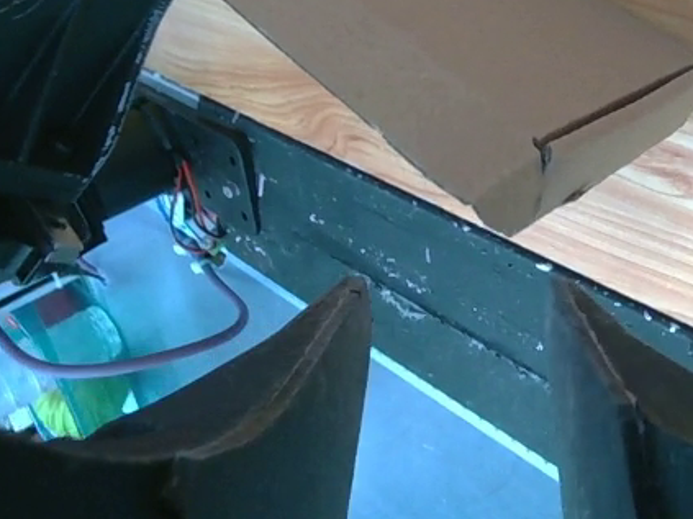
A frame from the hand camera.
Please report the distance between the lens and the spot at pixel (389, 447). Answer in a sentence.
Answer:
The spot at pixel (389, 447) is at a depth of 0.480 metres.
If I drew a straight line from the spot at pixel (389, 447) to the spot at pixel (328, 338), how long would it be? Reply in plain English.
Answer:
Straight-line distance, the spot at pixel (389, 447) to the spot at pixel (328, 338): 0.392 metres.
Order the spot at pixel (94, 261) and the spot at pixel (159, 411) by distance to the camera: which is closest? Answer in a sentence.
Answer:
In the depth comparison of the spot at pixel (94, 261) and the spot at pixel (159, 411), the closer one is the spot at pixel (159, 411).
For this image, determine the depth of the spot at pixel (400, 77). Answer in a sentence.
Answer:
The distance between the lens and the spot at pixel (400, 77) is 0.157 metres.
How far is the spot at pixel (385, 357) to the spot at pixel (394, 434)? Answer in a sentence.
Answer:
Between the spot at pixel (385, 357) and the spot at pixel (394, 434), the distance is 0.071 metres.
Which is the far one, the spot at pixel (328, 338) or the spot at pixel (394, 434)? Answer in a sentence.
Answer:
Comparing the spot at pixel (394, 434) and the spot at pixel (328, 338), the more distant object is the spot at pixel (394, 434).
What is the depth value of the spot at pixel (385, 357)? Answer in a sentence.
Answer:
The distance between the lens and the spot at pixel (385, 357) is 0.422 metres.
